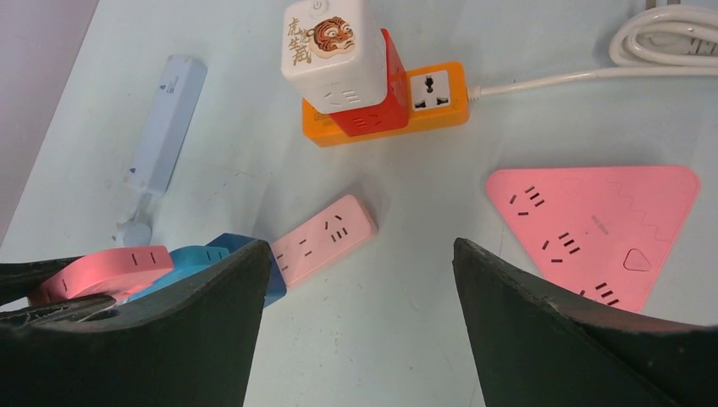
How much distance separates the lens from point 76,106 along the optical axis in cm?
53.5

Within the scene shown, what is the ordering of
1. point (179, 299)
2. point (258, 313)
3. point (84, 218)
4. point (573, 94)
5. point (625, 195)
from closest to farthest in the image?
point (179, 299) < point (258, 313) < point (625, 195) < point (573, 94) < point (84, 218)

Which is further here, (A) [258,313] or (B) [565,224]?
(B) [565,224]

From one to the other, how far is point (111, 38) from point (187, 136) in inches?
9.33

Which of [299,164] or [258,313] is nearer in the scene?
[258,313]

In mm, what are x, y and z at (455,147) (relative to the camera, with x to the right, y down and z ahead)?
(87, -53, 340)

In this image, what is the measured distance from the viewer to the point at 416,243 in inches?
13.28

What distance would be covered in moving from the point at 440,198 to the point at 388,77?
12.5 centimetres

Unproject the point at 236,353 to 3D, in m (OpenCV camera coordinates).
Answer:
(-0.038, 0.045, 0.110)

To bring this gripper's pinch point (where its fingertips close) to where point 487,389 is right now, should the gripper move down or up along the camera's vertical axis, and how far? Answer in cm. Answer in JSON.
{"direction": "down", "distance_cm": 3.9}

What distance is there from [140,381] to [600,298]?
0.28 metres

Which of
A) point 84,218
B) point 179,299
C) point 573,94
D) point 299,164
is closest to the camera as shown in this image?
point 179,299

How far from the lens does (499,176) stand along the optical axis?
29.4 centimetres

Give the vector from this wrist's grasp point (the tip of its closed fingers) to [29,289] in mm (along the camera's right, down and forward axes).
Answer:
(-168, 26, 33)

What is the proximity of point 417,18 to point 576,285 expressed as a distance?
29.1 centimetres

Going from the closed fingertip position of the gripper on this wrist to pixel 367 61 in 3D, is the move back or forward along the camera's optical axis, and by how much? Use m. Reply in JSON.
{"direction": "forward", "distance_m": 0.071}

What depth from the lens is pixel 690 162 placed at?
0.28m

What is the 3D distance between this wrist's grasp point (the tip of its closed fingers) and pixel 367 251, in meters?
0.20

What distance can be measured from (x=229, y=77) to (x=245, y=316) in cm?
39.9

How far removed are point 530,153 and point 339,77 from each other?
0.19 meters

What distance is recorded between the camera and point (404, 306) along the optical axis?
13.05 inches

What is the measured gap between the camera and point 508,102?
331 millimetres

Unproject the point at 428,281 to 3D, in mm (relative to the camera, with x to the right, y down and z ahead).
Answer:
(59, 69, 328)

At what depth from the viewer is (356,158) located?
1.219 ft

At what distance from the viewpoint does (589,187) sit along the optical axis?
263 mm

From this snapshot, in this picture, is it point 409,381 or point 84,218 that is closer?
point 409,381

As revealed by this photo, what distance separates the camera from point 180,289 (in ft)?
0.30
